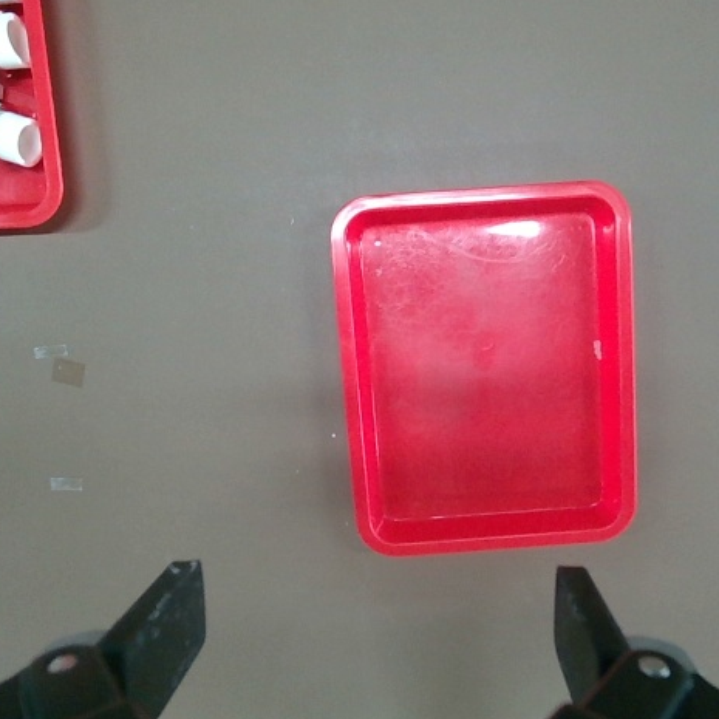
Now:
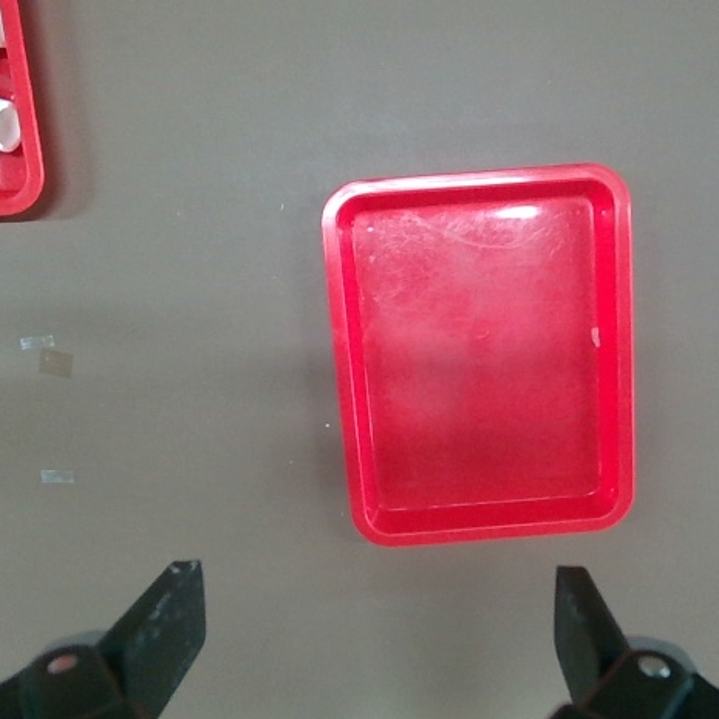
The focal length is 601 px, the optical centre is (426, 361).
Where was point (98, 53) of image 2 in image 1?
[117, 73]
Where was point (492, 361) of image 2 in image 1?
[496, 372]
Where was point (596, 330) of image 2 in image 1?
[598, 343]
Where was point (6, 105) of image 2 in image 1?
[29, 123]
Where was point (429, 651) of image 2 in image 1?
[432, 663]
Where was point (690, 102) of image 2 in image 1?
[688, 123]
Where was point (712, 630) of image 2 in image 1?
[714, 643]
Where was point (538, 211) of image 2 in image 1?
[541, 226]
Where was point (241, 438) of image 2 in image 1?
[249, 447]
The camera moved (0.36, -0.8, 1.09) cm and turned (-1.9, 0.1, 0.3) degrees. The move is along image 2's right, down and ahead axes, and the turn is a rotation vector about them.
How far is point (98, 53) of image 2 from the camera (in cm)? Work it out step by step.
In image 1: (117, 73)
Lens distortion: small
With the camera's turn undone = (117, 73) rotated by (1.9, -0.1, -0.3) degrees = (109, 49)
Parallax in x = 109 - 98 = 11 px
Pixels from centre = 109 - 426 = -317 px
Depth = (focal length * move right - pixels from centre * move ahead) / parallax = (601 * 0.36 - (-317) * 1.09) / 11 = (216.36 - (-345.53)) / 11 = 561.89 / 11 = 51.1 cm
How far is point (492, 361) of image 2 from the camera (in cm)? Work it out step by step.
In image 1: (496, 372)
Lens distortion: small
With the camera's turn undone = (496, 372) rotated by (1.9, -0.1, -0.3) degrees = (495, 352)
Parallax in y = 352 - 361 = -9 px, too small to triangulate
Depth by eye: about 55.9 cm
